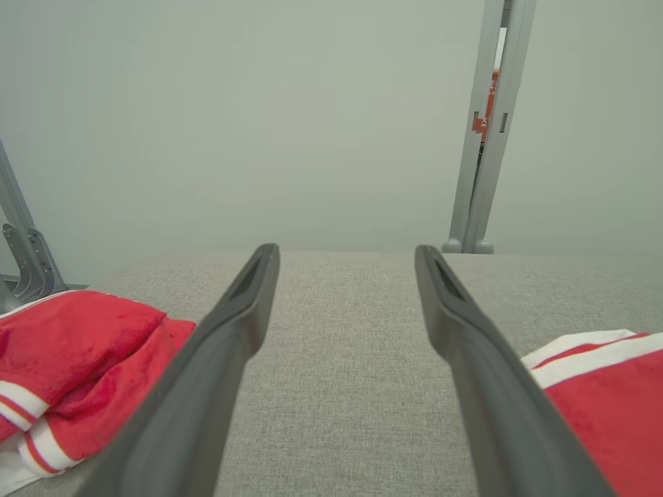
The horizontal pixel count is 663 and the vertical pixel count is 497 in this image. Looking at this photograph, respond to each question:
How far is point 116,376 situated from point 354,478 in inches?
6.40

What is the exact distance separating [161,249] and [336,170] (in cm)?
45.7

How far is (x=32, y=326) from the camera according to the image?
217 millimetres

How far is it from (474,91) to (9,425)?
0.69 meters

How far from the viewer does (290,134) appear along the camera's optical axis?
64.0cm

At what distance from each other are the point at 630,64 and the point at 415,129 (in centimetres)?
36.7

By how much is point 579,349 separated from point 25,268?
44.86 inches

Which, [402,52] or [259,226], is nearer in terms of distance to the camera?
[402,52]

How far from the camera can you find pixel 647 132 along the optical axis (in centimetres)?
57.6

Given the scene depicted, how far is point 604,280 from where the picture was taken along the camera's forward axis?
0.36 metres

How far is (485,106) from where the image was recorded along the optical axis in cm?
58.5

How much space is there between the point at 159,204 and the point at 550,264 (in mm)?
735

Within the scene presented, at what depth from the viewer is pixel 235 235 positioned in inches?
29.96

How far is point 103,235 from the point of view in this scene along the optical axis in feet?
2.60

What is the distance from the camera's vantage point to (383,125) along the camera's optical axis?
24.27 inches

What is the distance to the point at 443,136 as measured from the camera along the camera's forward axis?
0.61m

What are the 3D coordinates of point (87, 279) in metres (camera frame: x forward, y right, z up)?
(0.862, -0.624, -0.080)

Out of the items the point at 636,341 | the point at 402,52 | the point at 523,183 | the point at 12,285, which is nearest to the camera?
the point at 636,341

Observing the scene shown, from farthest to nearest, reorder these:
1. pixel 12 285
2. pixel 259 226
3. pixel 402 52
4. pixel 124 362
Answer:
pixel 12 285 → pixel 259 226 → pixel 402 52 → pixel 124 362

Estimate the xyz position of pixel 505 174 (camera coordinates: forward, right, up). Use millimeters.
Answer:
(640, 337, 144)

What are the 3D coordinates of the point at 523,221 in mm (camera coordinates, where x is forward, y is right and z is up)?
(681, 394, 56)

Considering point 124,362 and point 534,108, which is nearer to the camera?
point 124,362

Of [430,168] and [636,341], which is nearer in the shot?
[636,341]
